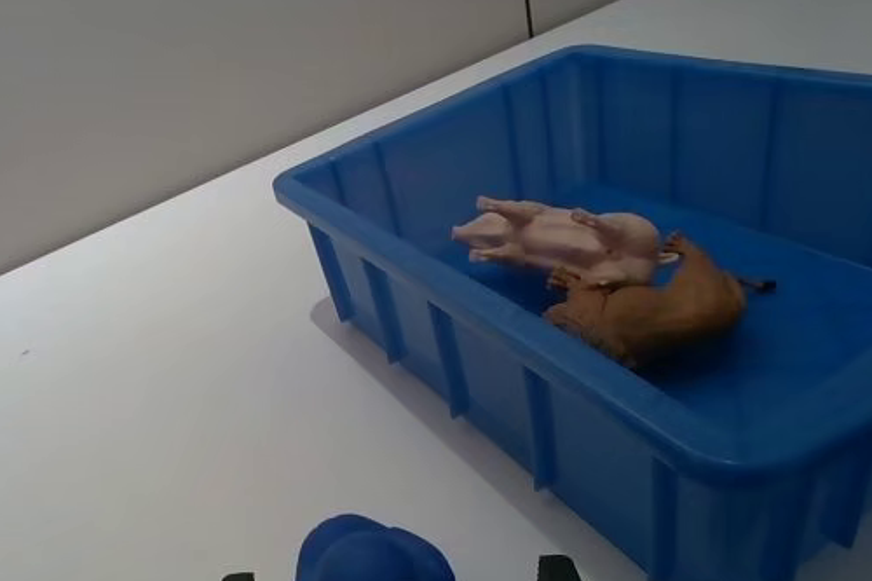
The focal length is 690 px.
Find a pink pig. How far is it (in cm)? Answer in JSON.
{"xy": [611, 248], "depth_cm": 24.9}
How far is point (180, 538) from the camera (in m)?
0.235
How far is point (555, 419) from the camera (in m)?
0.191
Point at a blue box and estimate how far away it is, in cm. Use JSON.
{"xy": [738, 457], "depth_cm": 12.8}
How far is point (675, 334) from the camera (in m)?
0.220
